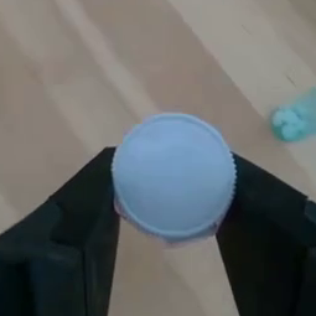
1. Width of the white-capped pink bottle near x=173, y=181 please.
27 mm
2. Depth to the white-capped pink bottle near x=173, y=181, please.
84 mm
